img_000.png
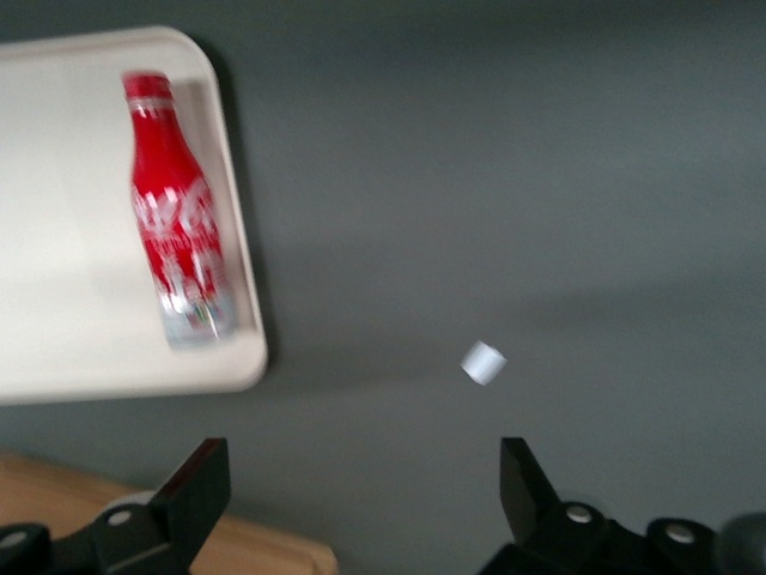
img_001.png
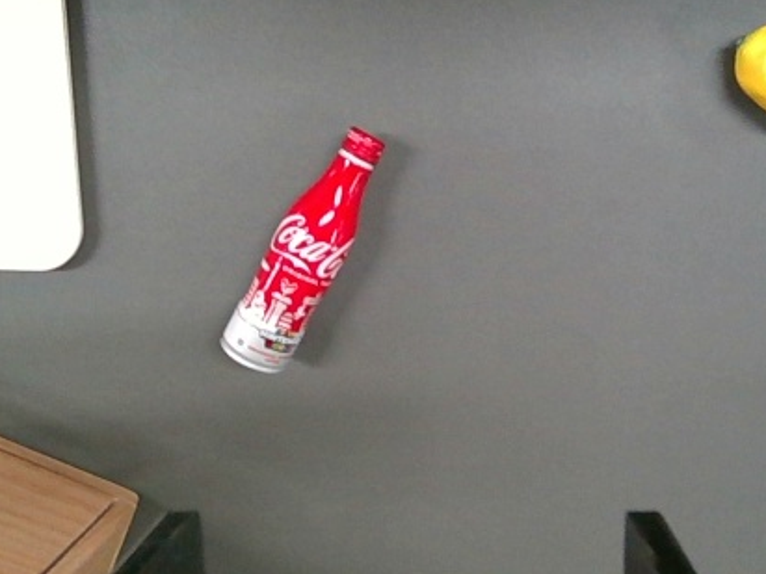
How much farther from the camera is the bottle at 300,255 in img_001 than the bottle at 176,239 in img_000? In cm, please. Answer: 18 centimetres
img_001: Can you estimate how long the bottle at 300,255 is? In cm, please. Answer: 19 centimetres
